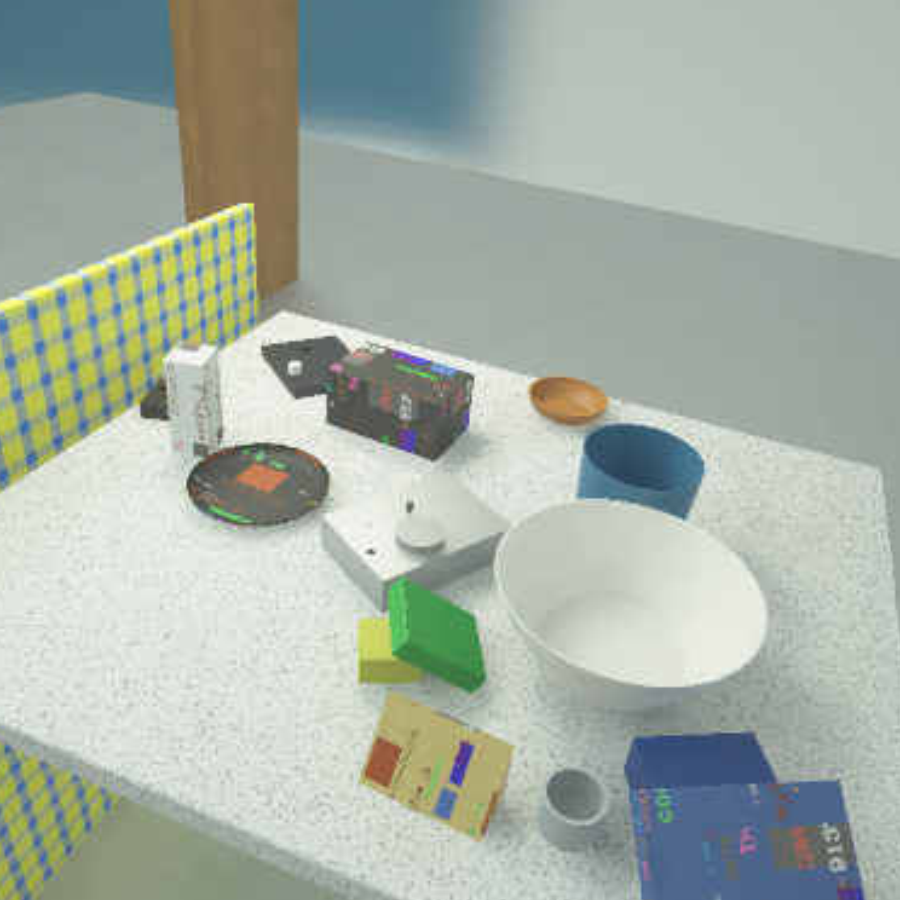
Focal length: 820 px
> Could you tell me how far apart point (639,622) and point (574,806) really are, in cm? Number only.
24
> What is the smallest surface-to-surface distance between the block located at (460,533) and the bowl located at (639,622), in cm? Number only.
6
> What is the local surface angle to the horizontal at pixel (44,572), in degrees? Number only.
0
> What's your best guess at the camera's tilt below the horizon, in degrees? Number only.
33
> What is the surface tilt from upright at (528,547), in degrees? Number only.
27
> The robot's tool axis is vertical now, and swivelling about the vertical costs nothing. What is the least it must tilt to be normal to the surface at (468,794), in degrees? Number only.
53
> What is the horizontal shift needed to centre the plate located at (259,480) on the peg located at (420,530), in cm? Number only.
23
